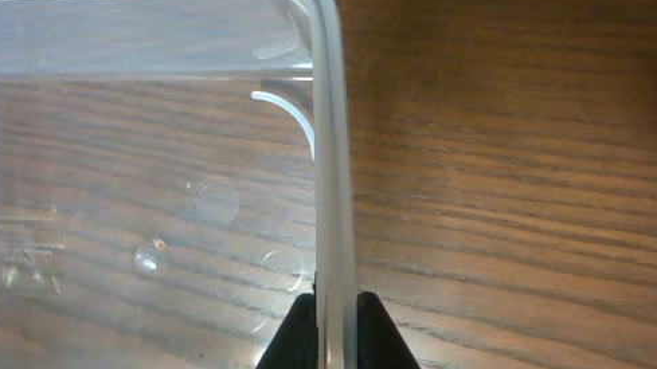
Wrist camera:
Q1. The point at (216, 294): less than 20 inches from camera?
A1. yep

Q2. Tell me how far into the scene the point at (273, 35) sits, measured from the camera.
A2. 7.0 inches

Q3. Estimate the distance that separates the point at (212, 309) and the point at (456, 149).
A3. 5.0 inches

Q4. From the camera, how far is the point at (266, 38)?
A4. 7.0 inches

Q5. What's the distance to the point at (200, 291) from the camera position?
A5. 7.8 inches

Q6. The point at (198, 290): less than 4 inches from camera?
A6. nope

